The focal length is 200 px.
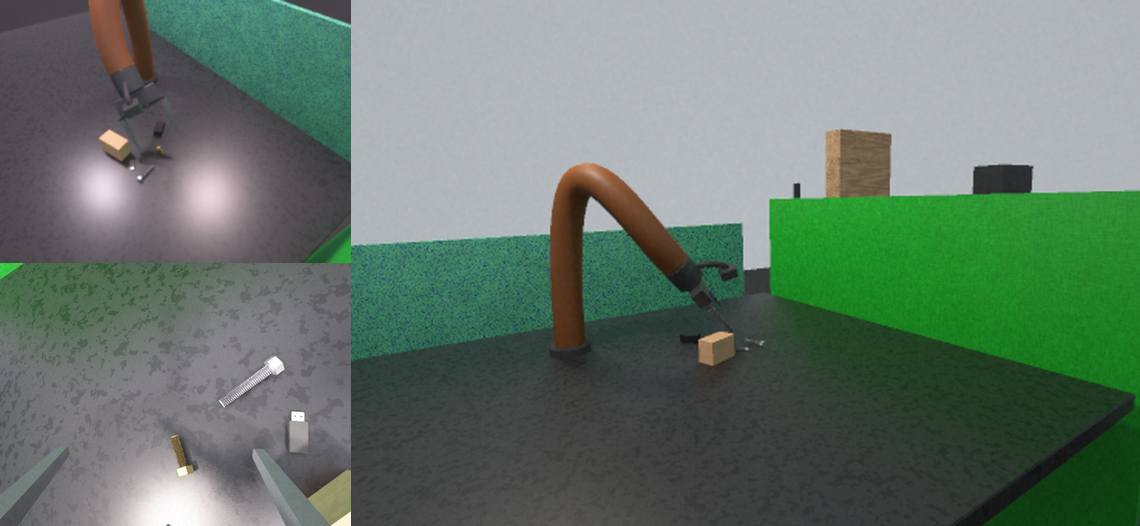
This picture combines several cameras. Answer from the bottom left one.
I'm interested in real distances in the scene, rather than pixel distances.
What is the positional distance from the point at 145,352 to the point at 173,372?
0.139ft

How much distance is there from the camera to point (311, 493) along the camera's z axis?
0.428ft

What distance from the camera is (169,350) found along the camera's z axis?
19.9 centimetres

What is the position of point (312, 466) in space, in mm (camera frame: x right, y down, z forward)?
(93, 49, 134)

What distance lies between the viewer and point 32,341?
0.282 metres

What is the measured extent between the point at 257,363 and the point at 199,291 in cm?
10.2

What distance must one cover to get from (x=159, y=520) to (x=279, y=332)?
0.604 ft

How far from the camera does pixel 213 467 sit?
155mm

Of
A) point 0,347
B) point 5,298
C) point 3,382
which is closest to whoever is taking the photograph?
point 3,382

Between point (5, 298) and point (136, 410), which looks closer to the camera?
point (136, 410)

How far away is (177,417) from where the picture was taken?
177mm

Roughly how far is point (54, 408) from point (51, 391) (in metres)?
0.026

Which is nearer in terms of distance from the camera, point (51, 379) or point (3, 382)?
point (51, 379)

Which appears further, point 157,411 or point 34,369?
point 34,369

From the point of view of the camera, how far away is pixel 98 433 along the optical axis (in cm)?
20.0

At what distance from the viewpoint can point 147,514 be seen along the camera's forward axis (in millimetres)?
162

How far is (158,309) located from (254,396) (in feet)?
0.459

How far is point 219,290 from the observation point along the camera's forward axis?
0.199m

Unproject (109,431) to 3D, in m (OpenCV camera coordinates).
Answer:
(-0.066, 0.037, 0.196)

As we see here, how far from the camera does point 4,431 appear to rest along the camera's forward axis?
24.8 cm

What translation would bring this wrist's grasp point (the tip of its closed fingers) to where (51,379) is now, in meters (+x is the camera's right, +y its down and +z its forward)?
(-0.145, -0.051, 0.133)

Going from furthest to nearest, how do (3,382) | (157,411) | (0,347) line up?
(0,347)
(3,382)
(157,411)

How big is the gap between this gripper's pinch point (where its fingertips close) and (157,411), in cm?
7.4

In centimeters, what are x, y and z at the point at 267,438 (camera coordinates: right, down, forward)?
(6.9, 3.3, 14.8)

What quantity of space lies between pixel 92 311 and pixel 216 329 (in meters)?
0.168
